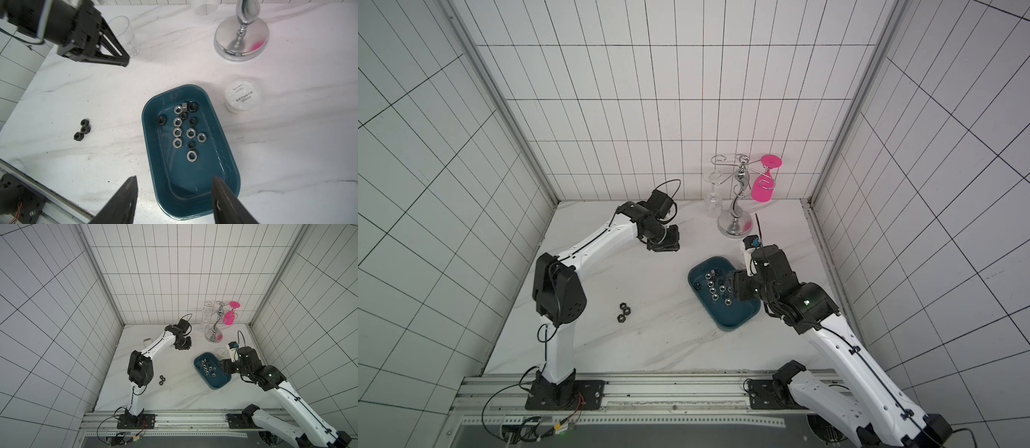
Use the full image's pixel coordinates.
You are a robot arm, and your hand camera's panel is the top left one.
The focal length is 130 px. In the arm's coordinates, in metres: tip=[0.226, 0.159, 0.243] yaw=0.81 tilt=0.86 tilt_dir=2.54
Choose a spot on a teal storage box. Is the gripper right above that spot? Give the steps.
Teal storage box: at (193, 184)
Going straight down, the gripper lands at: (193, 171)
Offset right in the image ≈ 0.000 m
Offset up in the image ≈ -0.025 m
Image right, in the arm's axes = (cos(yaw), sin(yaw)) = (cos(0.81), sin(0.81)) = (0.689, 0.724)
Image up, in the arm's axes = (-sin(yaw), cos(yaw)) = (-0.724, 0.689)
Move = offset right * image right + offset up * image up = 0.000 * (0.689, 0.724) + (-0.025) * (-0.724, 0.689) = (0.018, -0.017) m
New position = tip + move = (0.226, 0.159) + (0.018, -0.017) = (0.244, 0.142) m
Distance to move = sqrt(0.018^2 + (-0.017)^2) = 0.025 m
Lined up (within 0.02 m)? 0.025 >= 0.02, so no
